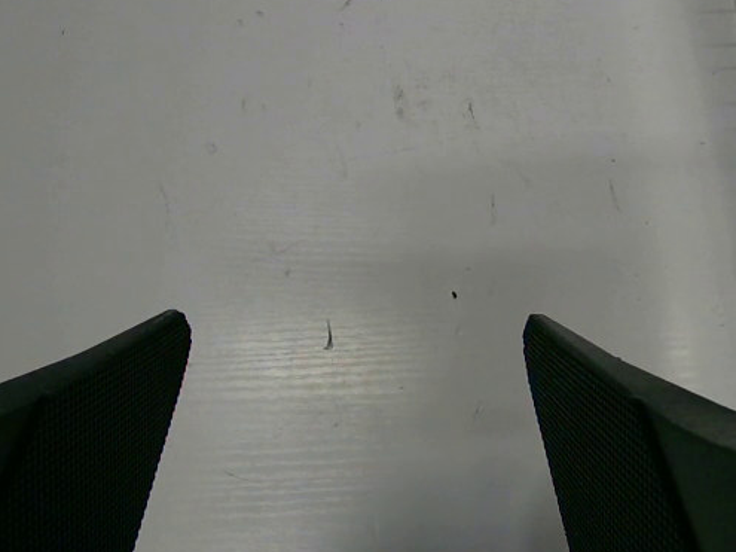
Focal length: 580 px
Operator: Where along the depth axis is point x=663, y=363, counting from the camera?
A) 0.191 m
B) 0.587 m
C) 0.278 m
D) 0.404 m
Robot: C
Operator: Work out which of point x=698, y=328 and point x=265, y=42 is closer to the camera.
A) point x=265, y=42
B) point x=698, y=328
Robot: B
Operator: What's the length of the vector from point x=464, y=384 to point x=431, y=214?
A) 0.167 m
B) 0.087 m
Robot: B
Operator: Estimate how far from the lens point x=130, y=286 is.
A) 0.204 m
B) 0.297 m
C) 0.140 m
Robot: B
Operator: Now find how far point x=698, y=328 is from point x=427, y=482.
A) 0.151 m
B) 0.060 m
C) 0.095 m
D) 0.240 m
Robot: A
